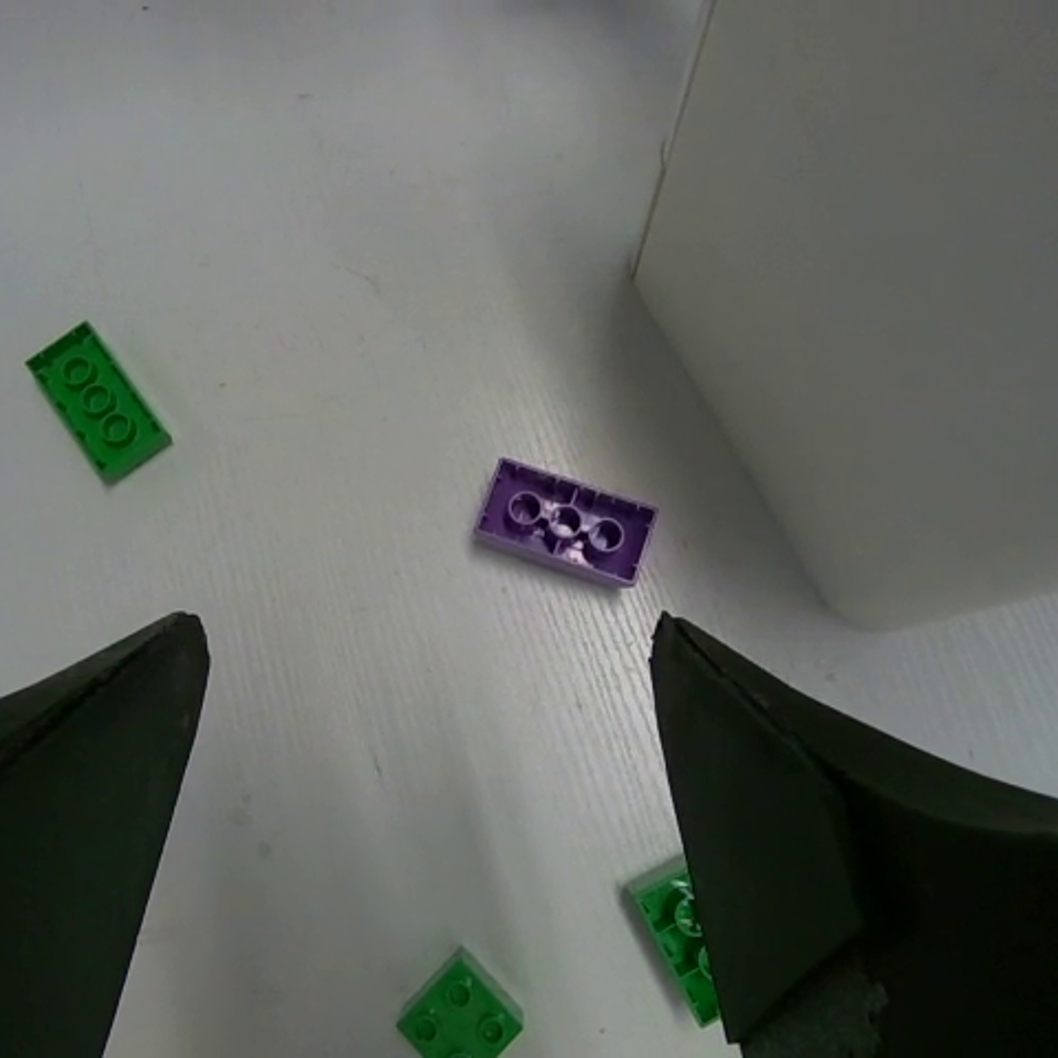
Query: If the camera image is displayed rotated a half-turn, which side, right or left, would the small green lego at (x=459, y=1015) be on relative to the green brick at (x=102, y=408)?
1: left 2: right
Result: 1
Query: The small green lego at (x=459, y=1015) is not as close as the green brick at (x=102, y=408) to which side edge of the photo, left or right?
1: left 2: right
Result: 1
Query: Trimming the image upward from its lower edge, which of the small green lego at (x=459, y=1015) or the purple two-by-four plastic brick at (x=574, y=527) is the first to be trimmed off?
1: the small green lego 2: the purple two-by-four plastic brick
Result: 1
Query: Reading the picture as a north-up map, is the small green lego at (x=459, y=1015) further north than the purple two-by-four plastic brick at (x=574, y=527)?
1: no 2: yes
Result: 1
